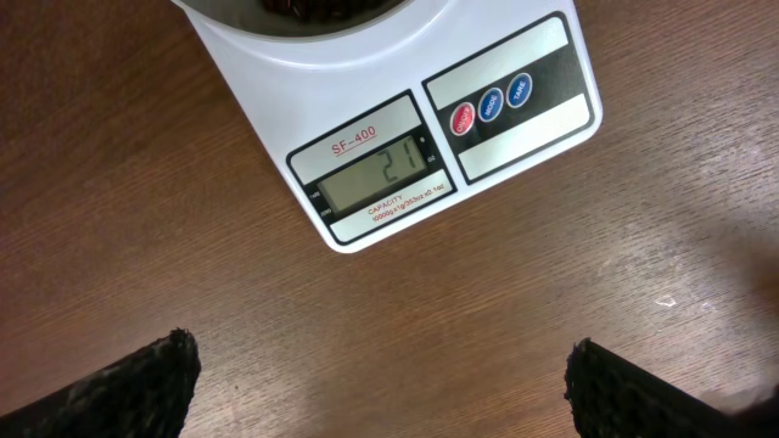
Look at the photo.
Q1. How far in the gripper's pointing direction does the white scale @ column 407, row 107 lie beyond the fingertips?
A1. 118 mm

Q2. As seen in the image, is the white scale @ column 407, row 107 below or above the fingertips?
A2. above

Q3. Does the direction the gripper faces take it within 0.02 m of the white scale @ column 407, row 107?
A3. no

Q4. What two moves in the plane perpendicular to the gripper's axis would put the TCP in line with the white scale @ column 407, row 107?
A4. right by 8 mm; up by 38 mm

